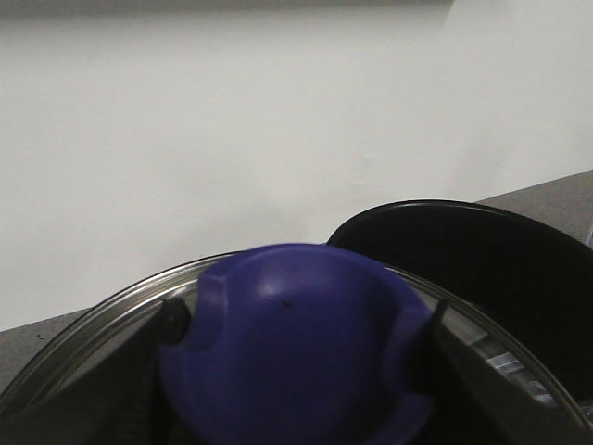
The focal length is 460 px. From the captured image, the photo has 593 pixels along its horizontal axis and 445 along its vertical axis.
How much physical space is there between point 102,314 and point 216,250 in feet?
1.023

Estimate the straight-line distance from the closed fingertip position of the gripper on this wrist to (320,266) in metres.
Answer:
0.018

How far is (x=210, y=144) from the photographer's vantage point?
415 mm

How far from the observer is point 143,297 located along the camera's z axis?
6.80 inches

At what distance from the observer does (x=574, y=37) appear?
561 millimetres

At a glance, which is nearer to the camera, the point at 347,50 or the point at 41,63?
the point at 41,63

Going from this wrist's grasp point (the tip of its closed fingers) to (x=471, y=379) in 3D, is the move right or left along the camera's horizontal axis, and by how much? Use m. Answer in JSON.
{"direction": "right", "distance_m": 0.031}

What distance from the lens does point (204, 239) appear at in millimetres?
461

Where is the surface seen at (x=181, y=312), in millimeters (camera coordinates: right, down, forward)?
(-27, 25, 105)

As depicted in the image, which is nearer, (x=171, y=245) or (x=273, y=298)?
(x=273, y=298)

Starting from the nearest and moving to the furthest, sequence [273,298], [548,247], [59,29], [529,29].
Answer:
[273,298] → [548,247] → [59,29] → [529,29]

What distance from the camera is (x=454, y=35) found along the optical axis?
0.480 m

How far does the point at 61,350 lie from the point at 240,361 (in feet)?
0.273

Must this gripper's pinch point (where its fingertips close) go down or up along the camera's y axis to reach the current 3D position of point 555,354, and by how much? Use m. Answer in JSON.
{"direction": "down", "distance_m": 0.069}

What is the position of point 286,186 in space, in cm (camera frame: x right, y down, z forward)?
(-1.1, -1.8, 47.5)

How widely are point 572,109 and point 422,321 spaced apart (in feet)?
2.110

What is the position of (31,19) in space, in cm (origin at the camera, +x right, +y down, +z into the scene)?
(-18.2, -12.6, 31.6)

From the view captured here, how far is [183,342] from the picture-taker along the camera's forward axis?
0.100m

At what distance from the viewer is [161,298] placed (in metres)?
0.176

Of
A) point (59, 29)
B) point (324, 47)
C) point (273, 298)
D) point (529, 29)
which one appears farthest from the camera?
point (529, 29)

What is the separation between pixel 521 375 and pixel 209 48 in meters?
0.323

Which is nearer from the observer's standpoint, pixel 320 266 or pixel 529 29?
pixel 320 266

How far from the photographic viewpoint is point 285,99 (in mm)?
428

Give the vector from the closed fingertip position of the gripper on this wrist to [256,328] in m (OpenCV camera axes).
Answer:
(-0.009, -0.004, -0.009)

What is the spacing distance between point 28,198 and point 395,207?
0.947 feet

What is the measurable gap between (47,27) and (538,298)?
38.9 cm

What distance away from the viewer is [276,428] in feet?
0.301
